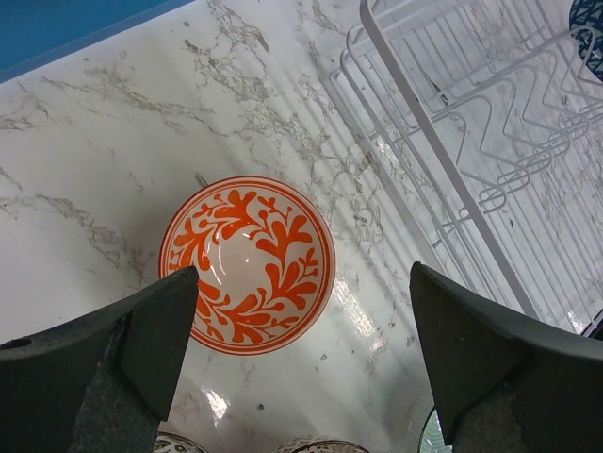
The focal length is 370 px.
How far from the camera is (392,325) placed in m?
0.335

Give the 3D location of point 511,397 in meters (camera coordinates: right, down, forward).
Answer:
(0.042, 0.035, 0.075)

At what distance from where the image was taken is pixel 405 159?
0.351 m

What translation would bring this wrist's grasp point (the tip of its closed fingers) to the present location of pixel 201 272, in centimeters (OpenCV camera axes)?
(-7.4, 1.3, 11.5)

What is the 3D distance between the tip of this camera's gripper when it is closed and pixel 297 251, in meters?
0.130

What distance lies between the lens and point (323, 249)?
0.261m

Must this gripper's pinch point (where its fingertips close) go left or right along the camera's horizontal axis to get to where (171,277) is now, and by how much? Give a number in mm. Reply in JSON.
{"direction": "left", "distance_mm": 45}

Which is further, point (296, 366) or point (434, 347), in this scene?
point (296, 366)

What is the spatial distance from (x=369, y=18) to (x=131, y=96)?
18.0cm

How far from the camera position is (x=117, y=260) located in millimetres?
264

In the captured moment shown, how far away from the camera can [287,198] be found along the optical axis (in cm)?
25.6

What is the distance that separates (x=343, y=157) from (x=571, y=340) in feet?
0.884

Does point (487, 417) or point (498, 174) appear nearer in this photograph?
point (487, 417)

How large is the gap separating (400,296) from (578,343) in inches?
10.78

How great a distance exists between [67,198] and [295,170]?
6.71 inches

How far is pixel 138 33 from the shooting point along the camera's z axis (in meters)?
0.279

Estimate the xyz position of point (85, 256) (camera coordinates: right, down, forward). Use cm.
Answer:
(-15.6, 2.0, 25.8)

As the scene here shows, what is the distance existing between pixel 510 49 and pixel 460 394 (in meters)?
0.430

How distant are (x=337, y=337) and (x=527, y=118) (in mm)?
319

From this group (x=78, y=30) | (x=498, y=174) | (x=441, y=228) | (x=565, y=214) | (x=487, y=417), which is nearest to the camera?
(x=487, y=417)

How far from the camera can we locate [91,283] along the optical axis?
10.17 inches

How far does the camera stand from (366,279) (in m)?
0.329

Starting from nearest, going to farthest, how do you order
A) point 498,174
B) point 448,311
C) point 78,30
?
point 448,311
point 78,30
point 498,174

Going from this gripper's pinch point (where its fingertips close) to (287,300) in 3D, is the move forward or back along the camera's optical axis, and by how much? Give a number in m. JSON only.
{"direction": "forward", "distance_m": 0.124}

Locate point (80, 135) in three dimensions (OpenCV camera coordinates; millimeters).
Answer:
(-162, -66, 262)

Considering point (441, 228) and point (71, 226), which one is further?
point (441, 228)

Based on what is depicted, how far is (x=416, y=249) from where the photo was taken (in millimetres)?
349
